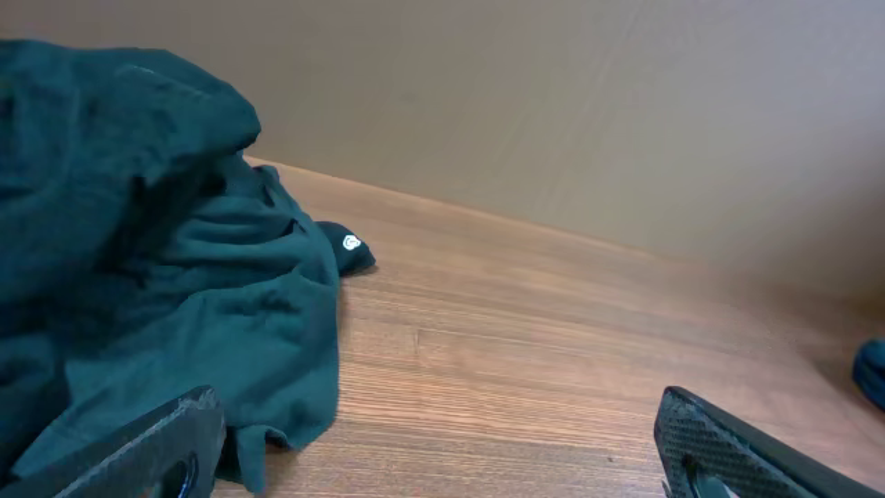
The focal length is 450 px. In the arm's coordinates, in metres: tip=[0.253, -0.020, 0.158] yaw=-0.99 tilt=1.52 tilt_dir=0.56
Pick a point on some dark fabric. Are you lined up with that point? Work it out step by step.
Dark fabric: pixel (170, 264)
Going straight down, the gripper lands: below the picture
Offset right in the picture ≈ -0.140 m
Offset up in the picture ≈ 0.169 m
Picture right, in the arm's axes = (cos(yaw), sin(yaw)) = (cos(-0.99), sin(-0.99)) = (0.549, -0.836)
Picture up, in the arm's axes = (-sin(yaw), cos(yaw)) = (0.836, 0.549)
Move = offset right * picture right + offset up * picture up = -0.140 * (0.549, -0.836) + 0.169 * (0.836, 0.549) = (0.064, 0.210) m
New position = tip + move = (0.253, -0.020) + (0.064, 0.210) = (0.317, 0.190) m
Length of the move = sqrt(0.064^2 + 0.210^2) = 0.220 m
Lined up (within 0.02 m)? 0.220 >= 0.02, so no
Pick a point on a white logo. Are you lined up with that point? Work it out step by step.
White logo: pixel (351, 242)
Going straight down, the gripper lands: below the picture
Offset right in the picture ≈ -0.045 m
Offset up in the picture ≈ 0.316 m
Picture right, in the arm's axes = (cos(yaw), sin(yaw)) = (cos(-0.99), sin(-0.99)) = (0.549, -0.836)
Picture up, in the arm's axes = (-sin(yaw), cos(yaw)) = (0.836, 0.549)
Move = offset right * picture right + offset up * picture up = -0.045 * (0.549, -0.836) + 0.316 * (0.836, 0.549) = (0.239, 0.211) m
New position = tip + move = (0.253, -0.020) + (0.239, 0.211) = (0.492, 0.191) m
Length of the move = sqrt(0.239^2 + 0.211^2) = 0.319 m
Lined up (within 0.02 m)? 0.319 >= 0.02, so no
